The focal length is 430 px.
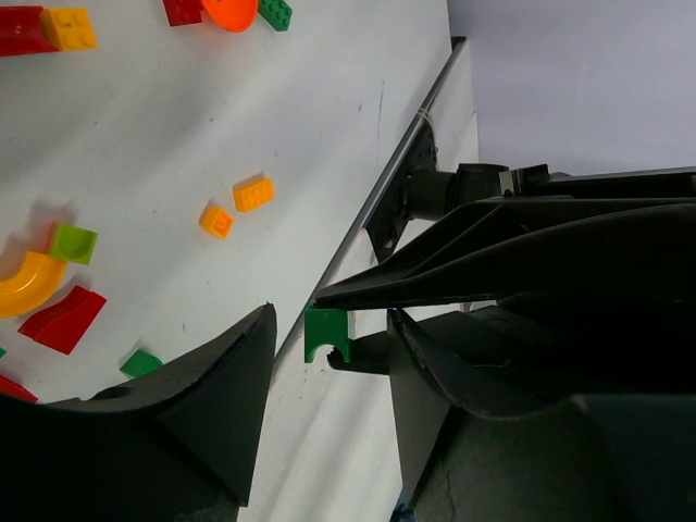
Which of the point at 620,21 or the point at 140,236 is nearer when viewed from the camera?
the point at 140,236

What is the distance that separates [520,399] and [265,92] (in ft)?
0.961

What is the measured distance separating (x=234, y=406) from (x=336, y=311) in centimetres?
6.3

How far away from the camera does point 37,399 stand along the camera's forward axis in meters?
0.211

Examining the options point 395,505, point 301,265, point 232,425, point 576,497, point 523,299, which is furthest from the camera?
point 395,505

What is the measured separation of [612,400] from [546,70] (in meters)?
0.724

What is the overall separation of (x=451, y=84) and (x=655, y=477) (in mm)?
663

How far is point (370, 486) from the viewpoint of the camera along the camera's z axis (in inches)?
26.93

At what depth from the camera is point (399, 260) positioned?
168mm

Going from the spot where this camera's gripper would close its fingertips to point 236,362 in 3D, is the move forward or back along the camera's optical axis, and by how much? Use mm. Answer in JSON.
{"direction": "back", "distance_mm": 52}

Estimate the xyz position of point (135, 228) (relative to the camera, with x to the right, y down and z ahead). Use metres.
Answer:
(-0.120, -0.020, 0.240)

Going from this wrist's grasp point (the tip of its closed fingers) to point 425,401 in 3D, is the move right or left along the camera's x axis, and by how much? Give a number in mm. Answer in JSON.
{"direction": "right", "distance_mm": 20}

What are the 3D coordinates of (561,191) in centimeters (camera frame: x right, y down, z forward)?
(7.7, -2.6, 15.1)

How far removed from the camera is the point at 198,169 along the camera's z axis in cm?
27.0

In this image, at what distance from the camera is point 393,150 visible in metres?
0.510

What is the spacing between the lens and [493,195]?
0.455 metres

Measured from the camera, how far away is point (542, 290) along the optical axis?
0.116 meters

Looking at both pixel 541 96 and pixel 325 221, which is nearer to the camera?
pixel 325 221

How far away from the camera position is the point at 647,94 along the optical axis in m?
0.596

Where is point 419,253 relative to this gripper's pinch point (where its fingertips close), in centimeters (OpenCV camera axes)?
(3.5, -2.2, 2.0)

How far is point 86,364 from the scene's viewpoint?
0.754 ft

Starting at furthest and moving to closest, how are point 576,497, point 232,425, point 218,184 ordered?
point 218,184 → point 232,425 → point 576,497

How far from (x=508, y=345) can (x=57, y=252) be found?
0.191 metres

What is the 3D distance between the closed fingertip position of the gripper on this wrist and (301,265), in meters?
0.245

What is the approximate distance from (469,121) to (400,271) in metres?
0.648

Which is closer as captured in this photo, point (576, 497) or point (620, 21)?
point (576, 497)

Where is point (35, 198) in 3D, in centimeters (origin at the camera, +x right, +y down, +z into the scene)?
(-14.3, -3.0, 19.4)
